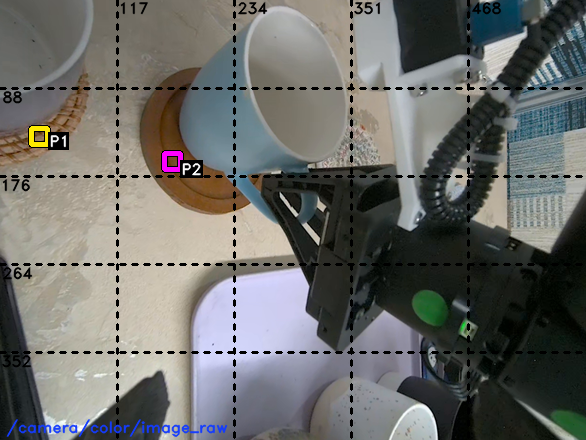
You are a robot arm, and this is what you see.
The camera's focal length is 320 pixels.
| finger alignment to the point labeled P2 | 10.5 cm left, then 1.5 cm up |
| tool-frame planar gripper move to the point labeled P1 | 16.5 cm left, then 4.1 cm up |
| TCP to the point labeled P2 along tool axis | 16.8 cm |
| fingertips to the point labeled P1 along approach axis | 13.2 cm |
